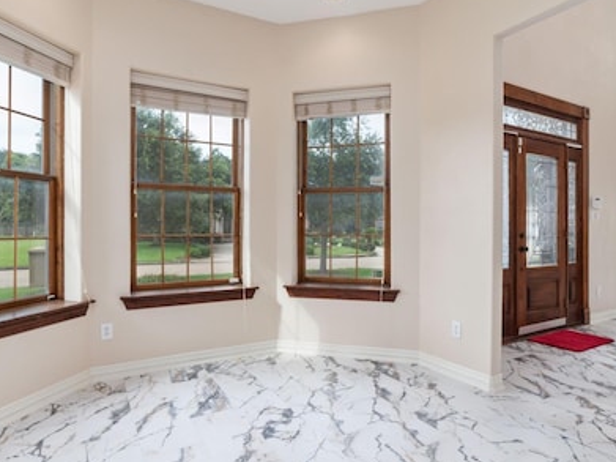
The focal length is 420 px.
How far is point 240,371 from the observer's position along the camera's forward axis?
3146 millimetres

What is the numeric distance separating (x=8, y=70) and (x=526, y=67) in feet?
14.1

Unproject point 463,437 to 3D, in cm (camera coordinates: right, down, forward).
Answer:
(82, 109, 223)

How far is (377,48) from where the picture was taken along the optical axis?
11.2ft

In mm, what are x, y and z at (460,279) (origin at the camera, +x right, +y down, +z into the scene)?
(1108, 354, 3083)

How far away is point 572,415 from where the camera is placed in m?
2.53

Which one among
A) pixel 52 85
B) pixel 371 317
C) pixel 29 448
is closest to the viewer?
pixel 29 448

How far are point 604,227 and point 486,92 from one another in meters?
3.06

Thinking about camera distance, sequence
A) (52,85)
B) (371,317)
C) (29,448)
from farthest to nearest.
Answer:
(371,317), (52,85), (29,448)

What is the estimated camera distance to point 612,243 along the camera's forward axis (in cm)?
496

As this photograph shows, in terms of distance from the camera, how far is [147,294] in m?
3.11

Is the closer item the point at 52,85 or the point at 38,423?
the point at 38,423

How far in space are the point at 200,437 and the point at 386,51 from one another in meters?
3.08

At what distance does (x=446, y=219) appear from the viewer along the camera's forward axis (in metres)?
3.19

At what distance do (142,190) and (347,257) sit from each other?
1.77m

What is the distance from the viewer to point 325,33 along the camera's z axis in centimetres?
351

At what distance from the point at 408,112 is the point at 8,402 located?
334 cm

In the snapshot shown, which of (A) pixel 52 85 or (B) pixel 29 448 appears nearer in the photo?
(B) pixel 29 448

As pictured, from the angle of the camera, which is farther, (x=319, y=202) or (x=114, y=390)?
(x=319, y=202)

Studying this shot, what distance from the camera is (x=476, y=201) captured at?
2.96m

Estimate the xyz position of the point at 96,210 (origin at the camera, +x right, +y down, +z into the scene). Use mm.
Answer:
(-1495, -146, 2875)

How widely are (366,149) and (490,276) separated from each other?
1437 mm

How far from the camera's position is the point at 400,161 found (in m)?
3.42
